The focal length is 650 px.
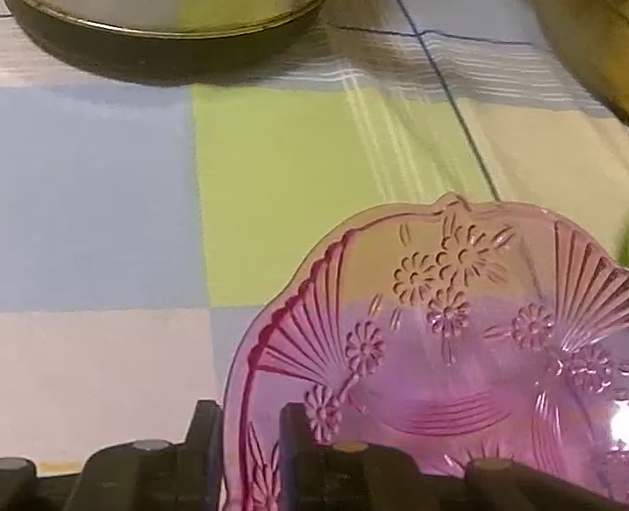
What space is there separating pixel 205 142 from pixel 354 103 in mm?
98

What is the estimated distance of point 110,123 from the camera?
333mm

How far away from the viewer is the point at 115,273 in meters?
0.284

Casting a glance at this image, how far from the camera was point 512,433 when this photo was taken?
21.1cm

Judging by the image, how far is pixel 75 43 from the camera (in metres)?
0.333

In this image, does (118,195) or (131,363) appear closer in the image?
(131,363)

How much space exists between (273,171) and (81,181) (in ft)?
0.325

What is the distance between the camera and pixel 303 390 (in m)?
0.175

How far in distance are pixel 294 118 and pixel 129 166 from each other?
0.100 metres

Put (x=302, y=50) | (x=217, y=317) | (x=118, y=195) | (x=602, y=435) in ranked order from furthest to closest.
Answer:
(x=302, y=50), (x=118, y=195), (x=217, y=317), (x=602, y=435)

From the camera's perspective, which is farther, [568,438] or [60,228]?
[60,228]

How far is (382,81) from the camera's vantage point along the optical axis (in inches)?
16.10

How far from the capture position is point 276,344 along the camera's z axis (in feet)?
0.549

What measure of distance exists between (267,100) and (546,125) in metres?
0.190

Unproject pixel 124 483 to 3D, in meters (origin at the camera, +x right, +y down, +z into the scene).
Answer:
(-0.027, 0.033, 0.087)

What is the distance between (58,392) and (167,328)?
55 mm

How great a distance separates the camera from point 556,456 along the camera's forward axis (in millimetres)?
208

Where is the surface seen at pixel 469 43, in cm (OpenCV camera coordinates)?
(11.6, -15.5, 45.5)

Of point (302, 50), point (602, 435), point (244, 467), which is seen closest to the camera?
point (244, 467)

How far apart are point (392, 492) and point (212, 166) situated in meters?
0.264

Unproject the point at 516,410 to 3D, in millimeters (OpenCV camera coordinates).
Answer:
(70, 53, 214)

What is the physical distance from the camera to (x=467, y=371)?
214 mm

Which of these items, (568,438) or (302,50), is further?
(302,50)
